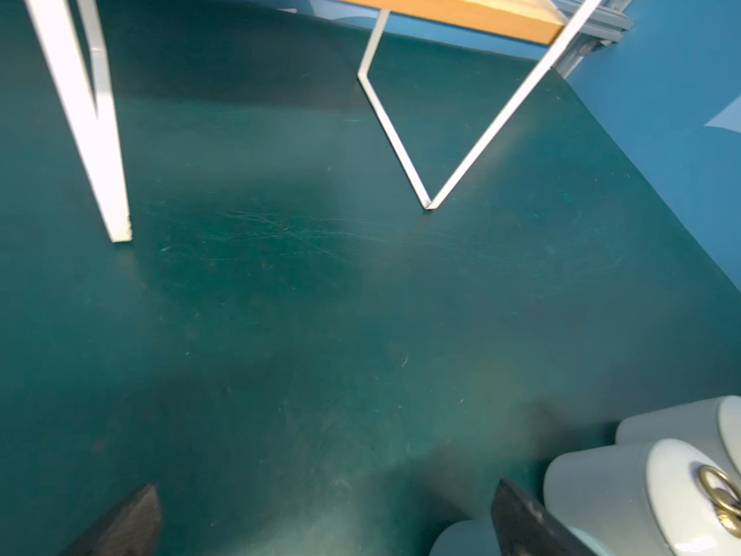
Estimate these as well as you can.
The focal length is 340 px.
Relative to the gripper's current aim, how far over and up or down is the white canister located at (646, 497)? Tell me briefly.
Move 17 cm to the right and 8 cm down.
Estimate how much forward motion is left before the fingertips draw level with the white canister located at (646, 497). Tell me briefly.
The white canister located at (646, 497) is 5 cm ahead.
